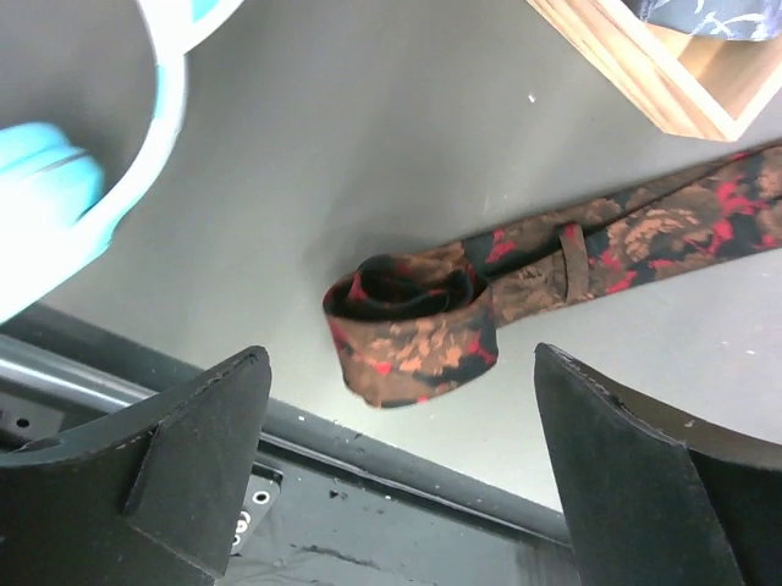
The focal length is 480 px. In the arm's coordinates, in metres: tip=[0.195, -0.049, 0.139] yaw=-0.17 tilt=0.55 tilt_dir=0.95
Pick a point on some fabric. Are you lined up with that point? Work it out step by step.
Fabric: at (413, 318)
Where the gripper would land: (343, 244)
Gap right in the picture ~ 0.027 m
Gap up in the picture ~ -0.027 m
Picture right, in the arm's axes = (cos(yaw), sin(yaw)) = (cos(-0.17), sin(-0.17)) = (0.986, -0.169)
Picture up, in the arm's axes = (-sin(yaw), cos(yaw)) = (0.169, 0.986)
Move = gap right * picture right + gap up * picture up = 0.027 * (0.986, -0.169) + (-0.027) * (0.169, 0.986) = (0.022, -0.031) m
New position = tip + move = (0.195, -0.049) + (0.022, -0.031) = (0.217, -0.080) m
Distance to move = sqrt(0.022**2 + (-0.031)**2) = 0.038 m
Lined up (within 0.02 m)? 0.038 >= 0.02, so no
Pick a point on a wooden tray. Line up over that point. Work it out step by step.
Wooden tray: at (650, 57)
Where the gripper would land: (343, 244)
Gap right in the picture ~ 0.135 m
Gap up in the picture ~ 0.091 m
Picture right, in the arm's axes = (cos(yaw), sin(yaw)) = (cos(-0.17), sin(-0.17)) = (0.986, -0.169)
Picture up, in the arm's axes = (-sin(yaw), cos(yaw)) = (0.169, 0.986)
Move = gap right * picture right + gap up * picture up = 0.135 * (0.986, -0.169) + 0.091 * (0.169, 0.986) = (0.148, 0.067) m
New position = tip + move = (0.195, -0.049) + (0.148, 0.067) = (0.343, 0.018) m
Distance to move = sqrt(0.148**2 + 0.067**2) = 0.162 m
Lined up already (within 0.02 m)? 0.162 >= 0.02, so no
